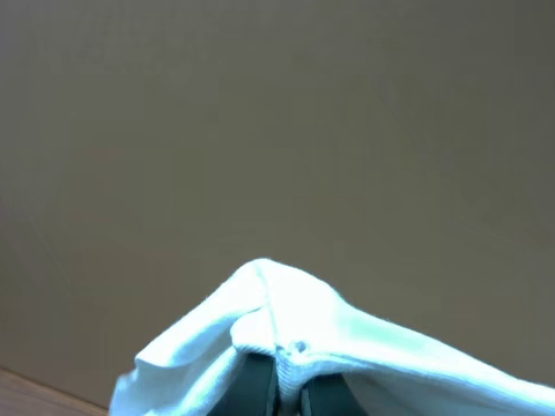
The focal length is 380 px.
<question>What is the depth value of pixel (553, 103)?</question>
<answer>11.4 in.</answer>
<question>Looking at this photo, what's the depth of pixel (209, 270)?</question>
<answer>Depth: 16.8 in.</answer>
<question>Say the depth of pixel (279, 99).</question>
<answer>Close to 13.2 in.</answer>
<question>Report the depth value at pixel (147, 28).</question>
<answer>About 13.3 in.</answer>
